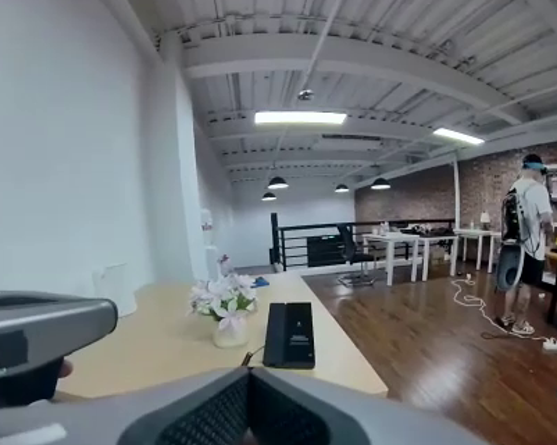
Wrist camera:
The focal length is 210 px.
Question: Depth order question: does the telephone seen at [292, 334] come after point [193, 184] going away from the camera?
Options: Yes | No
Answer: No

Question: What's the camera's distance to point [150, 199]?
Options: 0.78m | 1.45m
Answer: 1.45m

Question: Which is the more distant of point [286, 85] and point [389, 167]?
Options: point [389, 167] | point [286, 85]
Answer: point [389, 167]

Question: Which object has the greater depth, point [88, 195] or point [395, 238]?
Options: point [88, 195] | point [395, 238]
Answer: point [395, 238]

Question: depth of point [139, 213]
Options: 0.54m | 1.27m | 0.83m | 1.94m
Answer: 1.27m

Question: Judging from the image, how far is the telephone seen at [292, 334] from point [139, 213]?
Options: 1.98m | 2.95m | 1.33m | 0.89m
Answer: 1.33m

